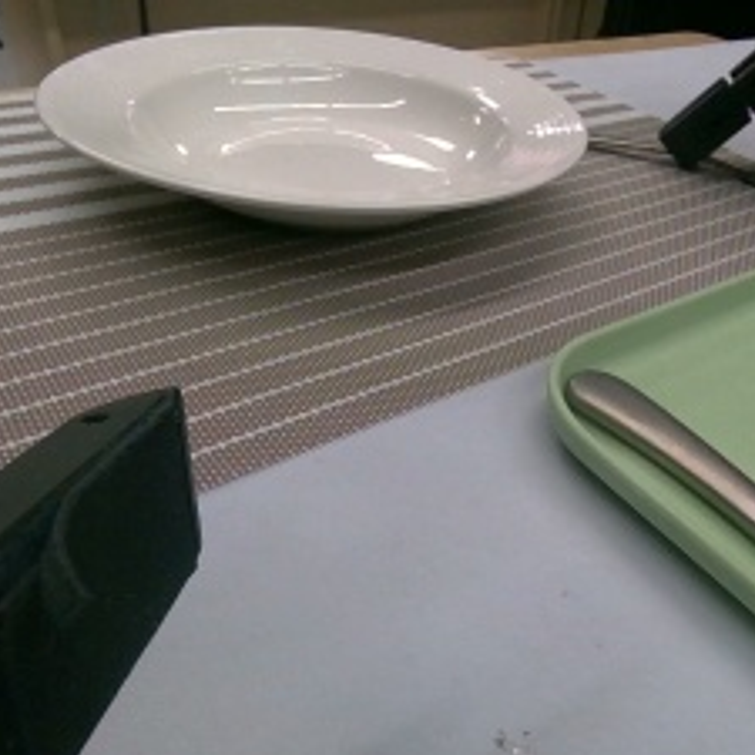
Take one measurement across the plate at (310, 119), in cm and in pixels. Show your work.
Physical size ≈ 19.8 cm
Opposite edges: (48, 127), (585, 127)
Size in pixels = 585 − 48 = 537 px
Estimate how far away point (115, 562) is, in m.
0.072
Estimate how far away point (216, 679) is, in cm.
13.9
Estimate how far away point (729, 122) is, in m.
0.348
